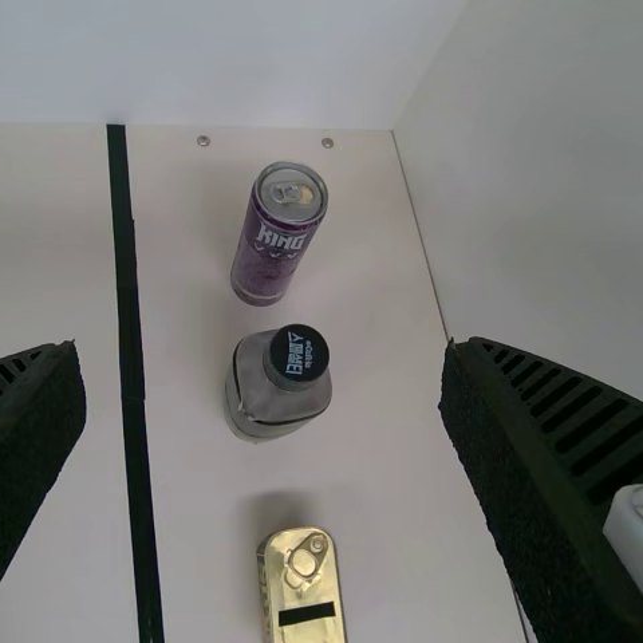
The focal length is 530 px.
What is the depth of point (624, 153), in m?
0.341
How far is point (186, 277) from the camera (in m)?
0.503
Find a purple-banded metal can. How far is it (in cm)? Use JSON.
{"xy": [287, 210], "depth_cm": 37.7}
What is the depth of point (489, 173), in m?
0.471
